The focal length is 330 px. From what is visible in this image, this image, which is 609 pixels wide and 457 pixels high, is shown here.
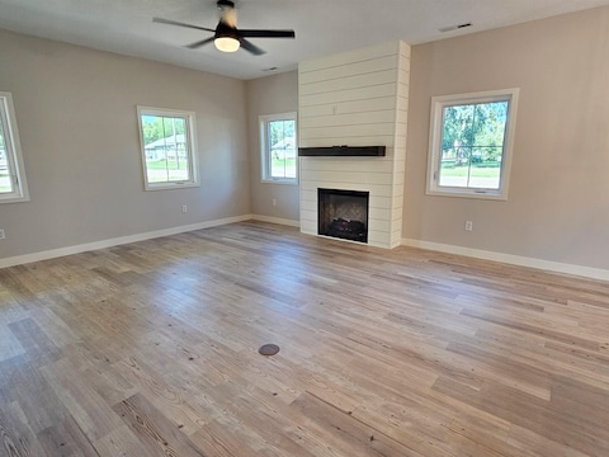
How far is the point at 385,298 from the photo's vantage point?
3.15 metres

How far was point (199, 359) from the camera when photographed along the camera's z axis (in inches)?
89.7

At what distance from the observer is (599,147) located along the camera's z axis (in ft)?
11.2

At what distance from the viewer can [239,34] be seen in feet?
10.6

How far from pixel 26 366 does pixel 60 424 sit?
0.77m

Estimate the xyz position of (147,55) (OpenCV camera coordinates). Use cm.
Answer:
(-231, -255, 494)

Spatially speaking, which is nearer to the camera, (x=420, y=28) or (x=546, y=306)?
(x=546, y=306)

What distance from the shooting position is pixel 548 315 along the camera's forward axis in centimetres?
278

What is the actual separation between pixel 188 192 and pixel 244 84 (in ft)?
8.03

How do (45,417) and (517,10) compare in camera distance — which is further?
(517,10)

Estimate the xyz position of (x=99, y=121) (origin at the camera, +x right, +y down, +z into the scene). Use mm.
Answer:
(-2918, -1528, 4787)

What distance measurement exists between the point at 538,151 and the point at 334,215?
9.51 ft

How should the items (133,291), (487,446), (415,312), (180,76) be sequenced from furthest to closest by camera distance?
(180,76), (133,291), (415,312), (487,446)

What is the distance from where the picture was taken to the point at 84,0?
3176 millimetres

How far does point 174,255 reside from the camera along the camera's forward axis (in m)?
4.60

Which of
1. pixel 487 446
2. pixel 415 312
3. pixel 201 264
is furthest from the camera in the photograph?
pixel 201 264

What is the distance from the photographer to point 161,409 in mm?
1837

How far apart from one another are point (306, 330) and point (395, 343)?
682 millimetres

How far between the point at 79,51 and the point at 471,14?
4.87 meters

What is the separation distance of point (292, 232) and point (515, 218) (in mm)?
3379

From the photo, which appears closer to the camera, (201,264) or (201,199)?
(201,264)

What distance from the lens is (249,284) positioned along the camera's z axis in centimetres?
354

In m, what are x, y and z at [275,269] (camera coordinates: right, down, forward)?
(-0.34, 0.50, 3.99)
